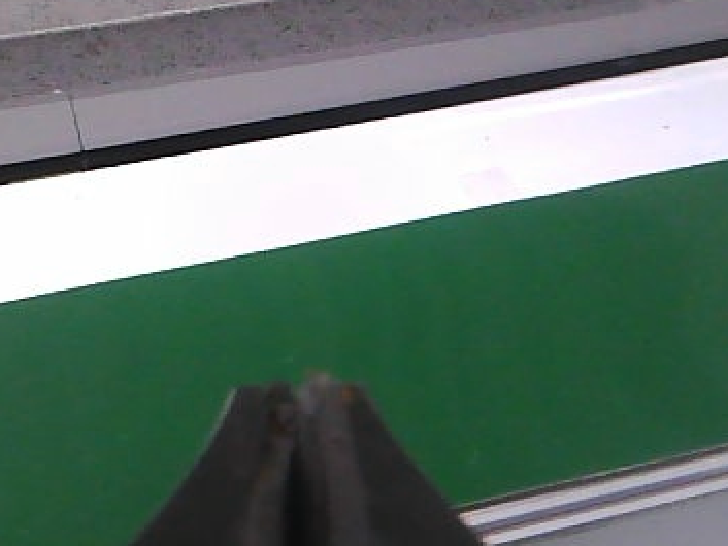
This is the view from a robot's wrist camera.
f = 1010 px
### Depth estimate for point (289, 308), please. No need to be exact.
41 cm

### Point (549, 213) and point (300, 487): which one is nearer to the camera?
point (300, 487)

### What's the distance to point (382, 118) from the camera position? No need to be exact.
66 cm

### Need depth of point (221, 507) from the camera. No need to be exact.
8 cm

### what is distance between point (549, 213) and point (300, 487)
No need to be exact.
37 cm

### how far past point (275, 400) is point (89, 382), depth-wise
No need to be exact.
28 cm

